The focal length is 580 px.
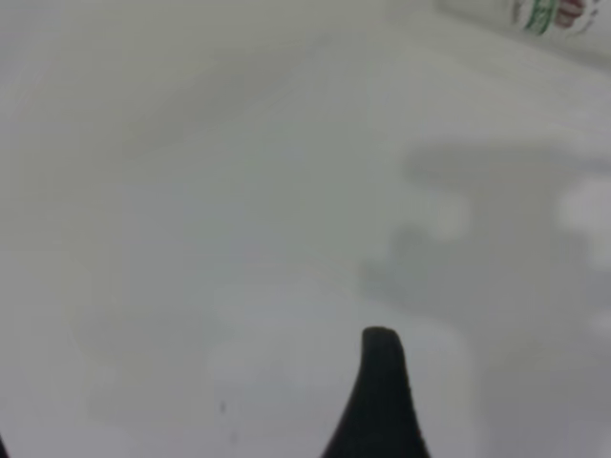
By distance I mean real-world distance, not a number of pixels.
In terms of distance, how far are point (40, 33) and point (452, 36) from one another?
1.061 ft

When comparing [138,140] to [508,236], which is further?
[138,140]

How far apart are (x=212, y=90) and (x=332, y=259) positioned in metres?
0.152

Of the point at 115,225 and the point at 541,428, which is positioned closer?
the point at 541,428

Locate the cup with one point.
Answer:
(554,14)

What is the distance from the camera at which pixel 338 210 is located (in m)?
0.404

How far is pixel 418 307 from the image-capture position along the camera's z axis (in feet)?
1.281

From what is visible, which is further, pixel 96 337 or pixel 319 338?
pixel 96 337

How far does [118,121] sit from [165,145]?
0.045 metres

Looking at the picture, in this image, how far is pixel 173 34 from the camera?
17.13 inches

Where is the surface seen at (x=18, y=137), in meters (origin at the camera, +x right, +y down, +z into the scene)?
(-0.241, -0.081, 0.485)

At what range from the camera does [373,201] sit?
0.396 metres

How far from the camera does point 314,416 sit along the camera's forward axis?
41.9cm

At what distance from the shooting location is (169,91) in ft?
1.440

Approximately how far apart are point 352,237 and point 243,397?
0.482 ft

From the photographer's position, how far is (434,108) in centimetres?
38.0

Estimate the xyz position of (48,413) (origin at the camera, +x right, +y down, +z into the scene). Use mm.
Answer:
(-221, 149, 494)

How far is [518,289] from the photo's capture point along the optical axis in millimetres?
370
